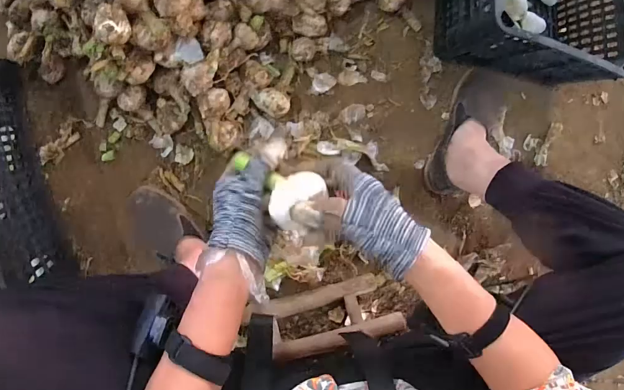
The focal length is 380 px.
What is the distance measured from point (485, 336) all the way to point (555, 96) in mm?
614

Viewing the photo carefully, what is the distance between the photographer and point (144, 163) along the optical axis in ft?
2.012

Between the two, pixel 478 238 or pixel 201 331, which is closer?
pixel 201 331

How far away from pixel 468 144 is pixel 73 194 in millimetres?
698

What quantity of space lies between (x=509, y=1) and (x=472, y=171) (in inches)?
13.11

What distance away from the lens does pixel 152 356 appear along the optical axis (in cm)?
31.6

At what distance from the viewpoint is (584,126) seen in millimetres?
689

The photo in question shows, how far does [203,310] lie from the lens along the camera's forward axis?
322 mm

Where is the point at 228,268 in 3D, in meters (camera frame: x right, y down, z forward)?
(-0.074, 0.065, 0.331)

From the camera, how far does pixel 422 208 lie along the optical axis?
67.5 centimetres

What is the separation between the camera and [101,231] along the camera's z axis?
616 millimetres

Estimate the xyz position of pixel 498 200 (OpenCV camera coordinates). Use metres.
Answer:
(0.277, 0.006, 0.518)

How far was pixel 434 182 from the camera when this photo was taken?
0.648 meters

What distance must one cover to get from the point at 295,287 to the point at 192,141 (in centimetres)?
31.1

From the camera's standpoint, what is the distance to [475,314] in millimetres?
312

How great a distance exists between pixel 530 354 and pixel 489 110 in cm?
49.2

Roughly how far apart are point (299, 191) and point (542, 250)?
330mm

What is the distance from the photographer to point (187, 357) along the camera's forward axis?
0.311 metres

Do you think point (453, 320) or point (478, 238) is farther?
point (478, 238)

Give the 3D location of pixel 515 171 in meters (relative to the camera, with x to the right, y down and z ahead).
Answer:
(0.308, -0.038, 0.517)
